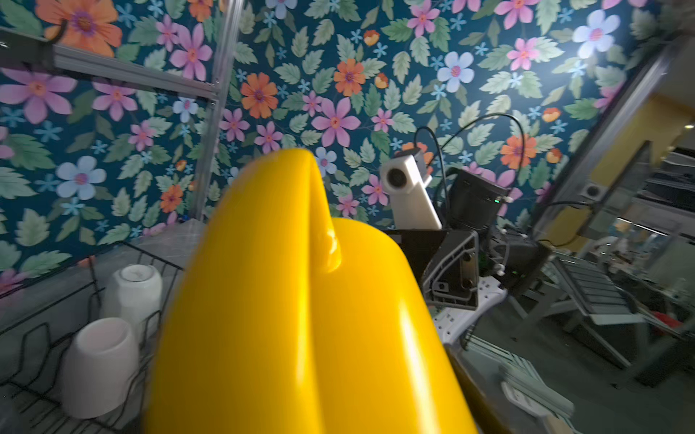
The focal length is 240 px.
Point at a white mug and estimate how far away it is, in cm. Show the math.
Pixel: (100, 362)
Edge pixels: (65, 356), (131, 381)
Size in the image = sqrt((131 - 65)^2 + (381 - 356)^2) = 71 px
Real size ≈ 9.2 cm
Distance from the camera = focal length * real size / size in the image = 240 * 9.2 / 71 = 31.1 cm
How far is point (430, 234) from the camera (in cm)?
24.5
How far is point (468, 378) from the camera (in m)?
0.065
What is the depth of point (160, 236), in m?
0.690
